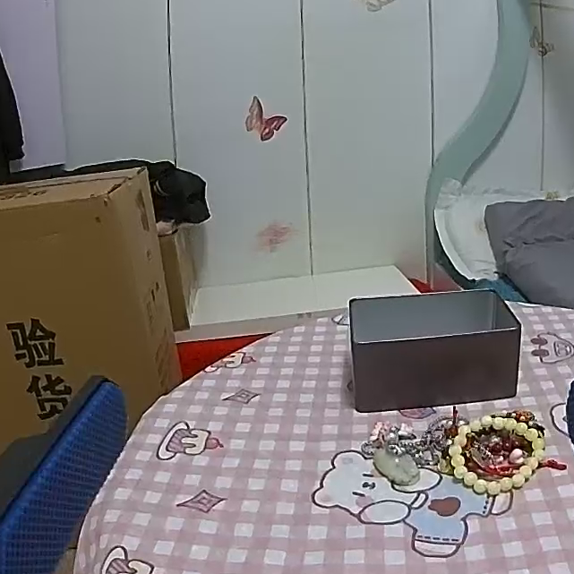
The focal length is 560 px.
If the image were rotated by four quarter turns, would the open grey metal box at x=432, y=350 sit on the right or left?
Answer:
Right
Suppose the open grey metal box at x=432, y=350 gets nudged to the left in the picture; would it end up more centred?
Answer:
Yes
